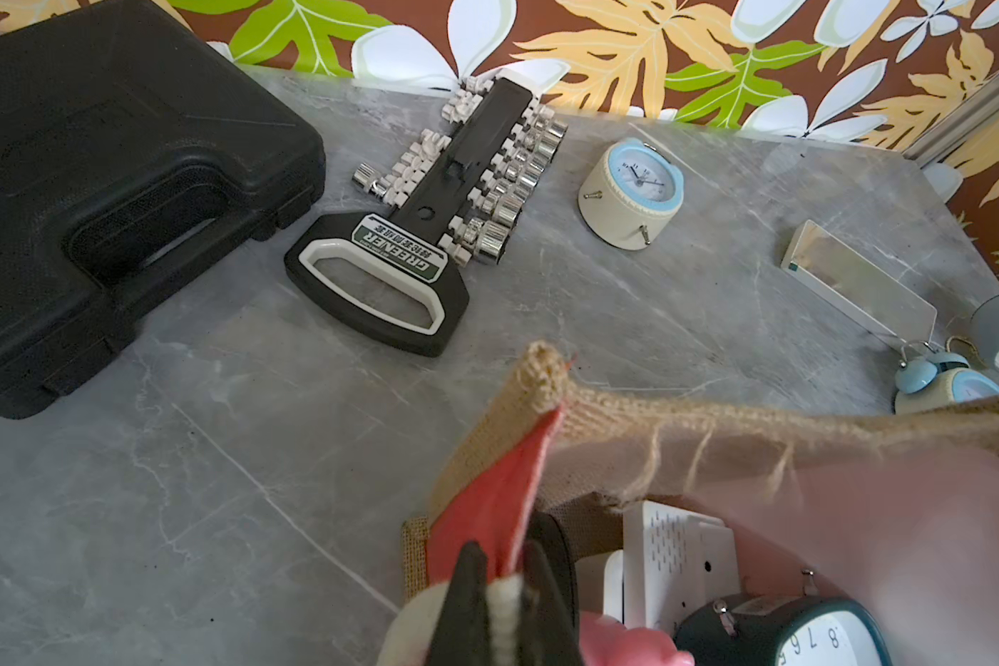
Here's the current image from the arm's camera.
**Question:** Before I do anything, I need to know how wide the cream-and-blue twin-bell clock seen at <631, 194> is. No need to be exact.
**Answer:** Approximately 8 cm.

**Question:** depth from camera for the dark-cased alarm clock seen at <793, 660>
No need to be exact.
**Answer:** Approximately 19 cm.

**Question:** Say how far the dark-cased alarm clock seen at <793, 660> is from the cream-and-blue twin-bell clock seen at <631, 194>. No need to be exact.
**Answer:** Approximately 31 cm.

